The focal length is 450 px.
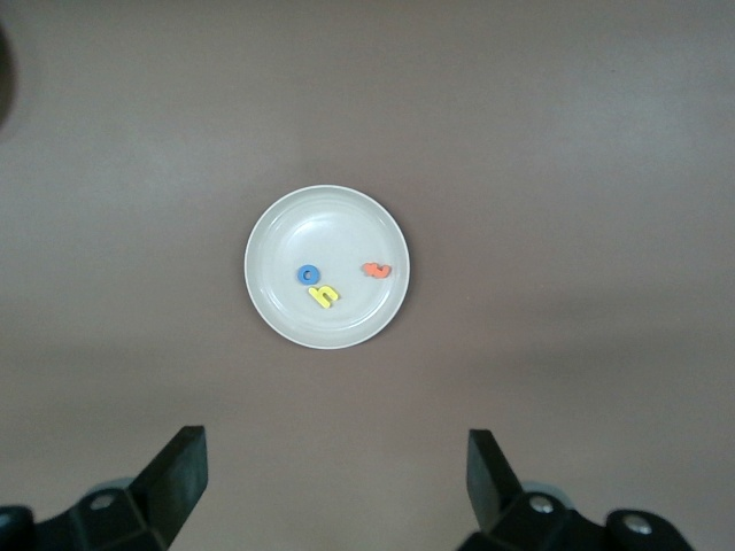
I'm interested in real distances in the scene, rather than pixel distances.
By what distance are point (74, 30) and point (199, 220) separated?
265 mm

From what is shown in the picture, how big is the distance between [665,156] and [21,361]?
858mm

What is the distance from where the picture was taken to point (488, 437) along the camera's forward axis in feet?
0.448

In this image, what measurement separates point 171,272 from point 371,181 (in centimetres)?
27.7

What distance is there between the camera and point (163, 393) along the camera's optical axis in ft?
1.922

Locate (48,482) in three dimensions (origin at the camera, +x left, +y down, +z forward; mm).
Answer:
(444, 284, 608)

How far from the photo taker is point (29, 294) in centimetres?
57.0

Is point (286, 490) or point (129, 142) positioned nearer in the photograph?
point (129, 142)

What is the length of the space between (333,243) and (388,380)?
0.623 feet

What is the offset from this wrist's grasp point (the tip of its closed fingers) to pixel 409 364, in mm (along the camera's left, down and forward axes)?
(-61, 52, 408)

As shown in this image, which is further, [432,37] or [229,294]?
[229,294]

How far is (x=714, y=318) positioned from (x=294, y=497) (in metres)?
0.593

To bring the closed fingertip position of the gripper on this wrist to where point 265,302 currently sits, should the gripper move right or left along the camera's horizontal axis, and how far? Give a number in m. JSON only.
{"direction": "left", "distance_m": 0.119}

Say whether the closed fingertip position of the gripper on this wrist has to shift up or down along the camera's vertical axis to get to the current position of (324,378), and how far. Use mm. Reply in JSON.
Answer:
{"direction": "down", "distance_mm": 71}

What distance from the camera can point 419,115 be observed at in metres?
0.528

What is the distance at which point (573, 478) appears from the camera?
0.587 metres

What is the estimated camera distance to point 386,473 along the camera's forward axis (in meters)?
0.594

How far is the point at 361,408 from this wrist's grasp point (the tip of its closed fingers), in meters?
0.433

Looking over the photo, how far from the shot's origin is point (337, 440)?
1.933ft

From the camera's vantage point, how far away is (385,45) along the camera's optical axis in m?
0.518

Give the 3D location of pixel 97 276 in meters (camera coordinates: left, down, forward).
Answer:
(0.350, -0.002, 0.565)

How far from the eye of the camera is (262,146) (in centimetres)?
53.7

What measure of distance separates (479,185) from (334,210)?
178 millimetres

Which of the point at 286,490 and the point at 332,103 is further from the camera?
the point at 286,490

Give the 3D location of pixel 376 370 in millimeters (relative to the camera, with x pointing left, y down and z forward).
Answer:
(-7, 120, 574)
